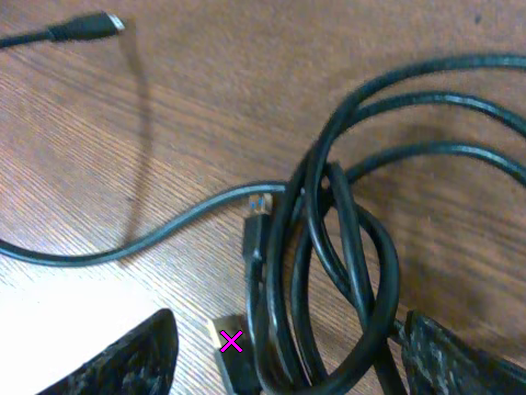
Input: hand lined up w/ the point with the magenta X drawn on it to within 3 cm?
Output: No
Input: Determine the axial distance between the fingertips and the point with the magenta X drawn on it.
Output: Roughly 3.9 cm
